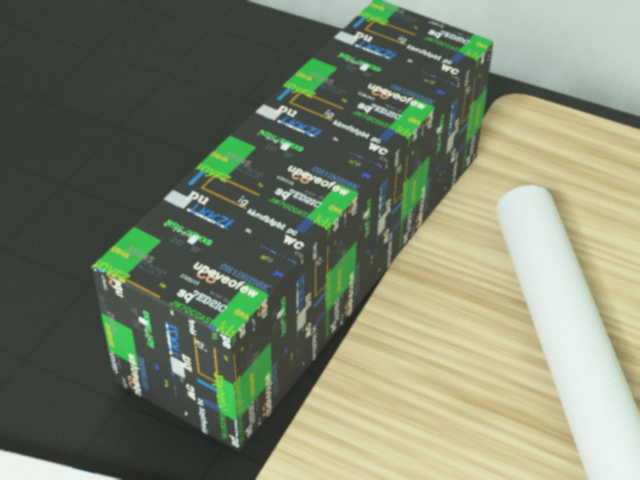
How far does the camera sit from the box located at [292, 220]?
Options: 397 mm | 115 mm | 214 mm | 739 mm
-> 397 mm
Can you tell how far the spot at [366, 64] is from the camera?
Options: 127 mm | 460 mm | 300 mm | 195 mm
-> 460 mm
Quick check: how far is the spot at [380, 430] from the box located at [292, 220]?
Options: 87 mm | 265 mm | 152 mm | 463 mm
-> 87 mm
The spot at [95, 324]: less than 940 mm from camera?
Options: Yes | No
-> Yes
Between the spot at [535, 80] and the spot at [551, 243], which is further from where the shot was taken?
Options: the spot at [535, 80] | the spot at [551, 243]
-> the spot at [535, 80]
